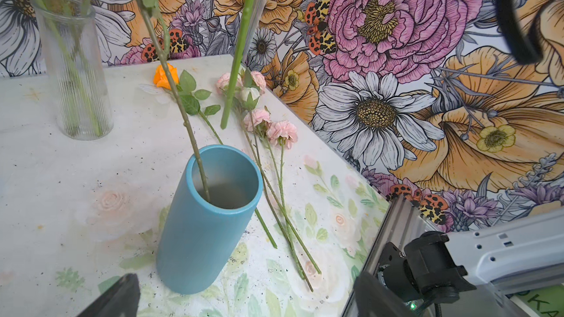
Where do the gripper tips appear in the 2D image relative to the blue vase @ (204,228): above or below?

below

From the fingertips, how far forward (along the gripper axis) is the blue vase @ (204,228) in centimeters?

8.1 centimetres

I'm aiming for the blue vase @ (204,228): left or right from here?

left

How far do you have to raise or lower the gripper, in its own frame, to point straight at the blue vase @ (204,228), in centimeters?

4.4 centimetres down

